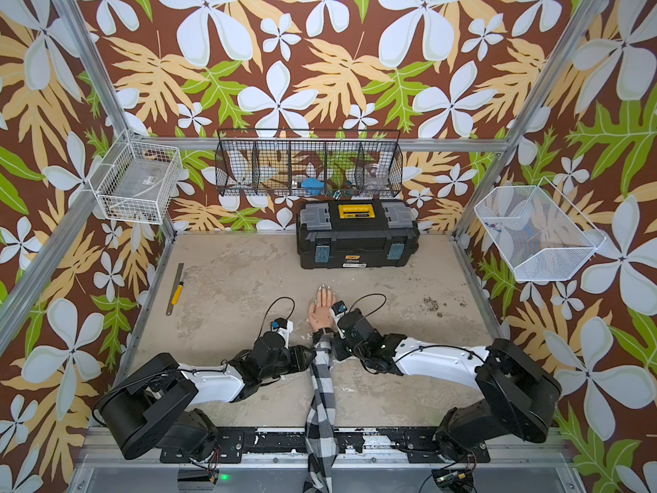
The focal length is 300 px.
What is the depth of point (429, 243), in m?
1.241
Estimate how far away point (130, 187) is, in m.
0.864
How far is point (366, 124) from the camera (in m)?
0.920
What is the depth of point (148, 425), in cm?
42.7
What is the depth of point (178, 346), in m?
0.926
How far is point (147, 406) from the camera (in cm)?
46.5
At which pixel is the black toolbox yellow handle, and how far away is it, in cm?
(330, 233), 98.5 cm
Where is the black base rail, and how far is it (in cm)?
(419, 443), 76.2 cm
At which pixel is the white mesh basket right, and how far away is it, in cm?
(541, 236), 83.5 cm
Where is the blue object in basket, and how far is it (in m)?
(310, 184), 0.961 m
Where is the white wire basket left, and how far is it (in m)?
(131, 181), 0.869 m
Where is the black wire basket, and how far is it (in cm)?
(291, 162), 99.3 cm
